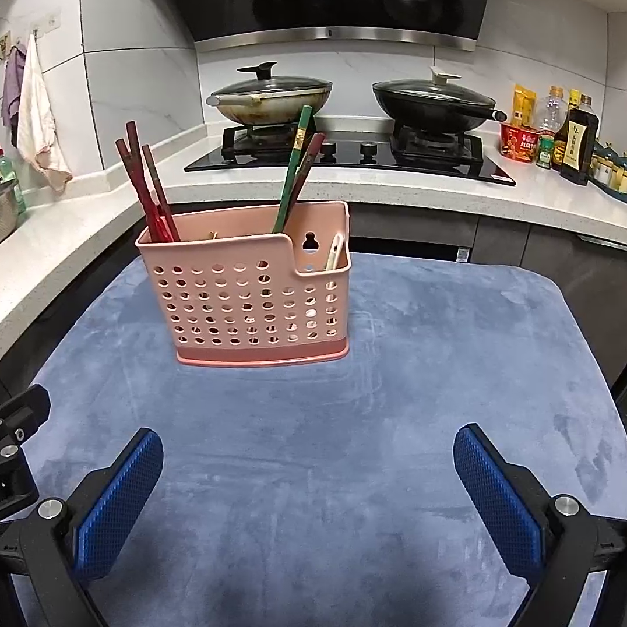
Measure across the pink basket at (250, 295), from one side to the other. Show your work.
Actual size ≈ 16.0 cm
Edges: (240, 207), (253, 366)
Apparent size = sqrt((253 - 240)^2 + (366 - 207)^2) = 160 px
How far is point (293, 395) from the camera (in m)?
0.340
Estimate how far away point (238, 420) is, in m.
0.320
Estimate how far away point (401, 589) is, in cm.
20.1
